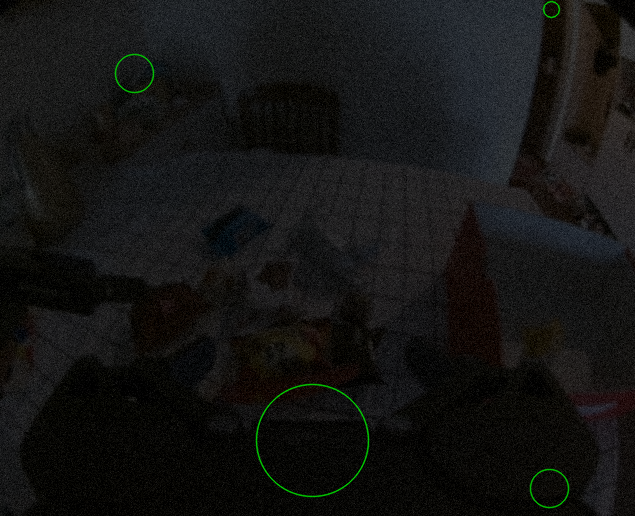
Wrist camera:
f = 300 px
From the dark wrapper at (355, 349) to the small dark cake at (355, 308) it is 1.9 inches.
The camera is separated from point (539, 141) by 84.1 inches.
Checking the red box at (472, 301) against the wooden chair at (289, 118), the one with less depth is the red box.
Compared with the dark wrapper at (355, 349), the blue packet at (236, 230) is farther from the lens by 5.1 inches.
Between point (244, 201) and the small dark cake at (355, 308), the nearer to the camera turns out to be the small dark cake at (355, 308).
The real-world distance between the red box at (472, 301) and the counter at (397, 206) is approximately 10.0 inches.
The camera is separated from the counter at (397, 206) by 18.4 inches.
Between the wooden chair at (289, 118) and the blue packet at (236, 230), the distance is 36.2 inches.
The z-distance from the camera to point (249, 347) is 10.4 inches.
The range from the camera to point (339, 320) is 12.9 inches.
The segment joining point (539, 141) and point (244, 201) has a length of 125.7 inches.
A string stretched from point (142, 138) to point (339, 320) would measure 33.0 inches.
